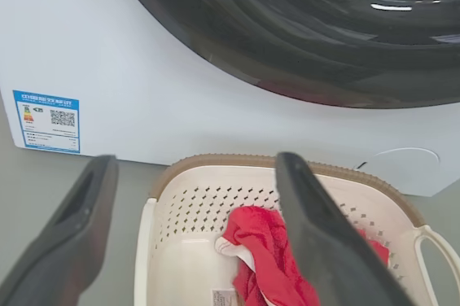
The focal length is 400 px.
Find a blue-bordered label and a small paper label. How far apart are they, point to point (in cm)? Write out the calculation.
Blue-bordered label: at (50, 113), depth ≈ 47.2 cm
Small paper label: at (226, 304), depth ≈ 47.1 cm
Difference in the image plane ≈ 31.0 cm
Depth difference = 47.2 - 47.1 = 0.1 cm
Straight-line distance = sqrt(difference in the image plane^2 + depth difference^2) = sqrt(31.0^2 + 0.1^2) = 31.0 cm
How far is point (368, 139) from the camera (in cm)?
49.3
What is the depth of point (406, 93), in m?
0.38
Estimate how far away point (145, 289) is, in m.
0.33
